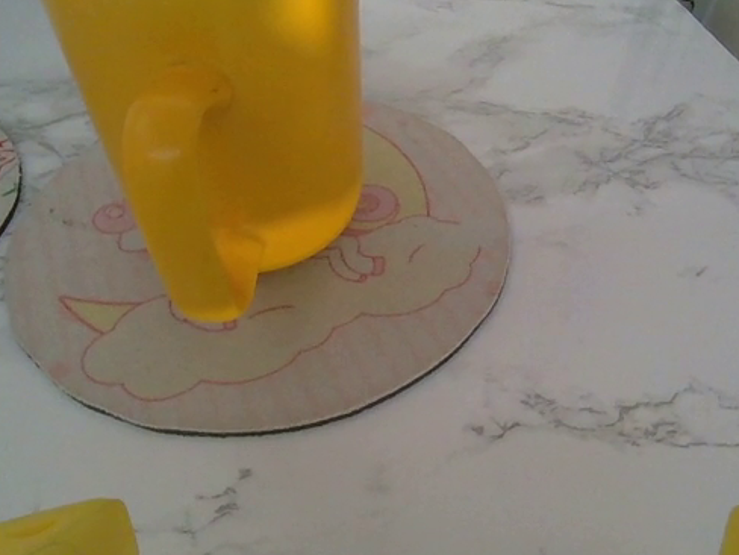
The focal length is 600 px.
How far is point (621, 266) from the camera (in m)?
0.221
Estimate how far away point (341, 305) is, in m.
0.200
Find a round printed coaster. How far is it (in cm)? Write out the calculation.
Location: (267, 316)
Opposite edges: (10, 320), (510, 235)
Size in the image = sqrt((510 - 10)**2 + (320 - 235)**2) = 507 px
Physical size ~ 17.2 cm
Depth = focal length * physical size / size in the image = 600 * 17.2 / 507 = 20.4 cm
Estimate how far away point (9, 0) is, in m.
0.329
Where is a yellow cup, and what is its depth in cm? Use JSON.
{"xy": [221, 103], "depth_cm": 13.8}
